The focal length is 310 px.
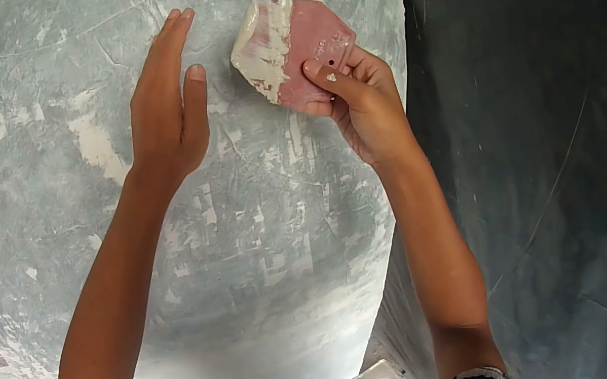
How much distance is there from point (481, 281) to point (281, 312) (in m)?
0.416

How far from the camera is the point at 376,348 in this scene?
65.74 inches

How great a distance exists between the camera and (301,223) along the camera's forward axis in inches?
20.52

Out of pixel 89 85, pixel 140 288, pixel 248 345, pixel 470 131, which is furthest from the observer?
pixel 248 345

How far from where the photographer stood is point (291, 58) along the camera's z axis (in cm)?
26.1

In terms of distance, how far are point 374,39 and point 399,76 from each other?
85 mm

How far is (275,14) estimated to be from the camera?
241 millimetres

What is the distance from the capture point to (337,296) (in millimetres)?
677

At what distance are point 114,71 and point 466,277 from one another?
0.454m

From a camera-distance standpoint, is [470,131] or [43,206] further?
[470,131]

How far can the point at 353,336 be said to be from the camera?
2.709 ft

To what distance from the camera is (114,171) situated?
1.102ft

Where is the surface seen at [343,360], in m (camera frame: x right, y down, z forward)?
(0.150, 0.548, 0.893)

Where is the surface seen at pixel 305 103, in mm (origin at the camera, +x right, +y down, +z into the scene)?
(3, -79, 281)

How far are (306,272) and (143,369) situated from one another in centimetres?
41.4

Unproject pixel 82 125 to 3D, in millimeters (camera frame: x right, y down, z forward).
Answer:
(-256, -74, 292)

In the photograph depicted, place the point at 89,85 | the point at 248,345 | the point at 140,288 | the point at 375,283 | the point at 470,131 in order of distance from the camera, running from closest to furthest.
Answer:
the point at 140,288
the point at 89,85
the point at 470,131
the point at 248,345
the point at 375,283

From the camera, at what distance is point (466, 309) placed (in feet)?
0.972

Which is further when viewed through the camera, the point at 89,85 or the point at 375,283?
the point at 375,283

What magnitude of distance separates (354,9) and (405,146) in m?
0.262

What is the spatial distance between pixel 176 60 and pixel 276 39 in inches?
3.52

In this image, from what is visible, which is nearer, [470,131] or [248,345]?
[470,131]

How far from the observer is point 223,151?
39.9cm
